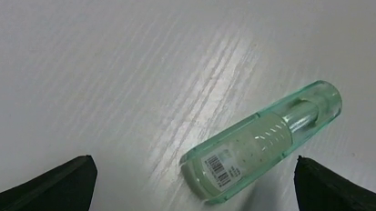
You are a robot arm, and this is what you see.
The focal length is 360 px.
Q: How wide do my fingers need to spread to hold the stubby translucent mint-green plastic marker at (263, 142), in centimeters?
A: 2.5 centimeters
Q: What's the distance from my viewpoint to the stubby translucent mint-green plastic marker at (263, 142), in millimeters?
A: 160 millimeters
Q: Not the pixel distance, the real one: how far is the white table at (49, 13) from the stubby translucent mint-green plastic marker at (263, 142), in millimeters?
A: 113 millimeters
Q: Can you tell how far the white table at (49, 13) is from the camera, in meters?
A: 0.161 meters
